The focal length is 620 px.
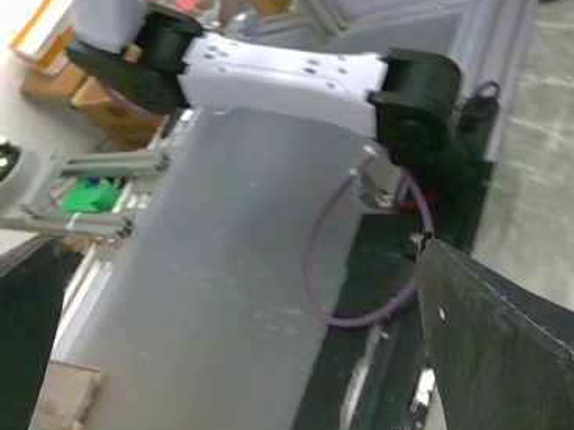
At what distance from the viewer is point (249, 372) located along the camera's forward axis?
631 mm

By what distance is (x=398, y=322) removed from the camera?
1.880 ft

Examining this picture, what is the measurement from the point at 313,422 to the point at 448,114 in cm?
29.5

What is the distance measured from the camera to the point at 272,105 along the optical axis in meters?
0.582

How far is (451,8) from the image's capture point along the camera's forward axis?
0.787 m

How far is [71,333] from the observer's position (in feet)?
2.728

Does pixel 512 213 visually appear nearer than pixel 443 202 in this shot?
Yes

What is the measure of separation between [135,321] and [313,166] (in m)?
0.295

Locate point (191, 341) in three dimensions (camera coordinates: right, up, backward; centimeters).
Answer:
(-10.8, -14.2, -70.0)

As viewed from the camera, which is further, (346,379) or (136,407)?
(136,407)

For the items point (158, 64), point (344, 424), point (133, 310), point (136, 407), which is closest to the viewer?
point (344, 424)

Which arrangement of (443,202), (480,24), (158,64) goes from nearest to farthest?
1. (158,64)
2. (443,202)
3. (480,24)

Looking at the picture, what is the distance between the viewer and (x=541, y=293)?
1.700 feet

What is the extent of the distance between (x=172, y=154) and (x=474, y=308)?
2.868 feet

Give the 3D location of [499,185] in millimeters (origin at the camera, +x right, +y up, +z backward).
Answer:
(205, 29, -601)

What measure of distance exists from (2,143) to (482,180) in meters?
0.832

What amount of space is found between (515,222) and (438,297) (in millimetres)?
468

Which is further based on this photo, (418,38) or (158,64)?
(418,38)

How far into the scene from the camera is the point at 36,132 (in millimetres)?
2327

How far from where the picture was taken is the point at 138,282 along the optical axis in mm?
816

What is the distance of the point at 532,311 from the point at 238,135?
2.634ft

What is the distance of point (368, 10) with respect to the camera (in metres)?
0.876

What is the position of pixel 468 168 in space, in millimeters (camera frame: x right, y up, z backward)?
(179, 47, -613)
